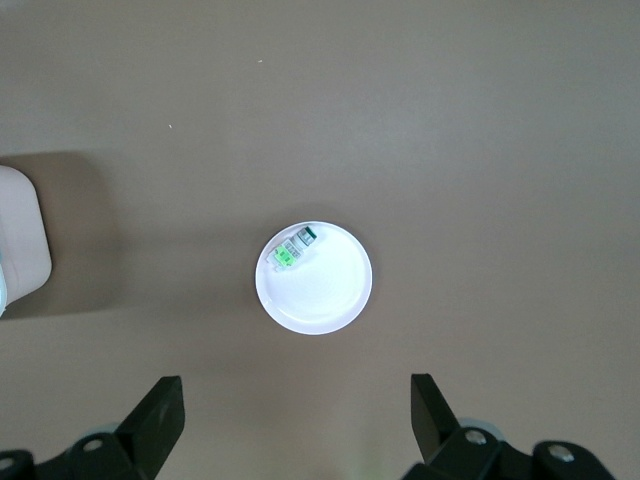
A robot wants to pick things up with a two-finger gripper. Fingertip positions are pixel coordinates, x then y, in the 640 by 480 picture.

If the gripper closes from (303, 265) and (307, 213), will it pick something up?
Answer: Yes

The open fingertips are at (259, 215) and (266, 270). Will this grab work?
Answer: No

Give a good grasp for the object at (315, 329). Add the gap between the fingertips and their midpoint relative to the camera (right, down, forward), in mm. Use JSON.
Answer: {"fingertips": [[297, 214], [299, 269]], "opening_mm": 89, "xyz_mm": [-37, 1, 612]}

